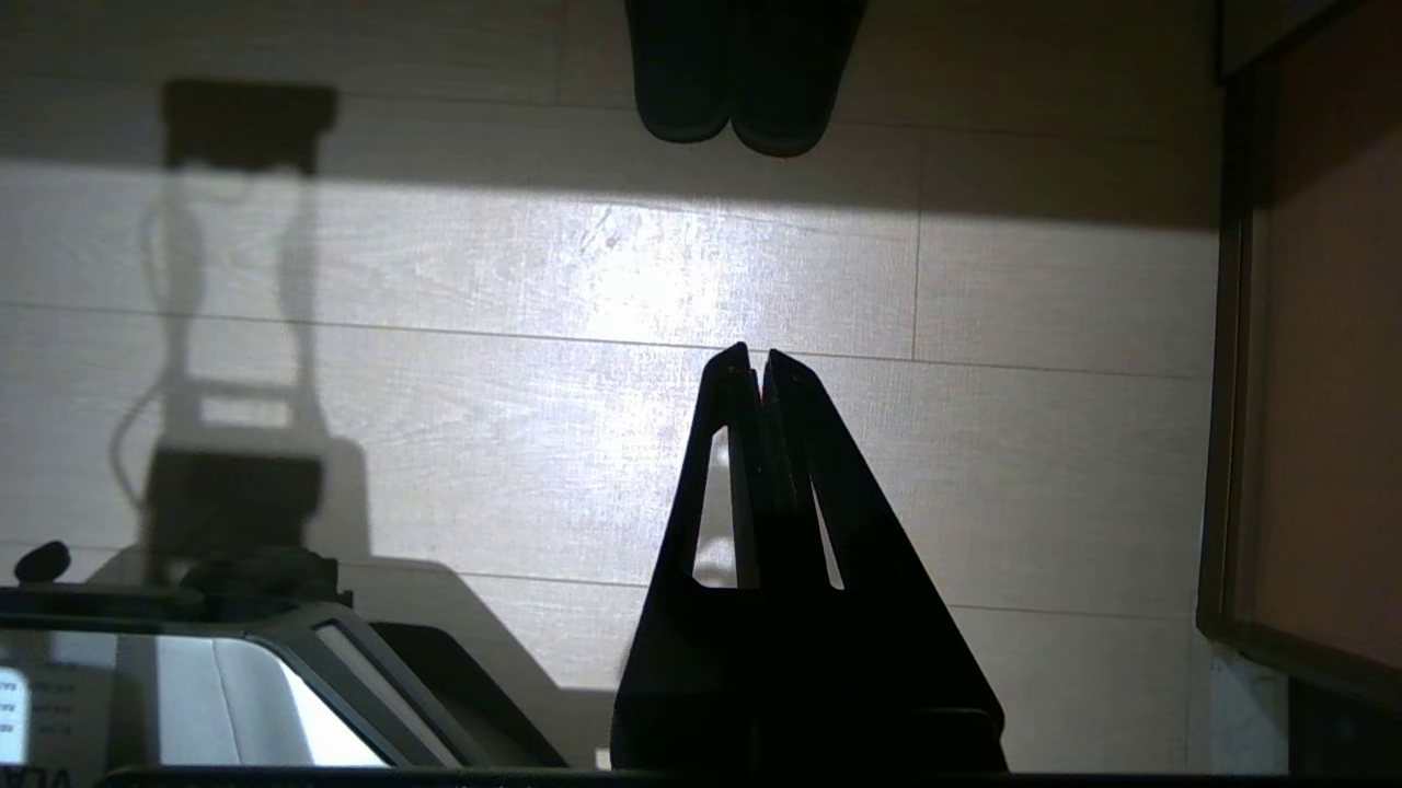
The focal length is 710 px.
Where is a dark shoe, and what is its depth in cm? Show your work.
Position in the image: (785, 34)
Endpoints: (739, 67), (839, 81)
Size in pixels = √((839 - 739)² + (81 - 67)²) = 101 px
Actual size ≈ 8.1 cm
Depth = focal length · actual size / size in pixels = 710 · 8.1 / 101 = 56.9 cm
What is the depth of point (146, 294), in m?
0.58
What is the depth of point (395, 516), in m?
0.57
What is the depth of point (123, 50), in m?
0.59
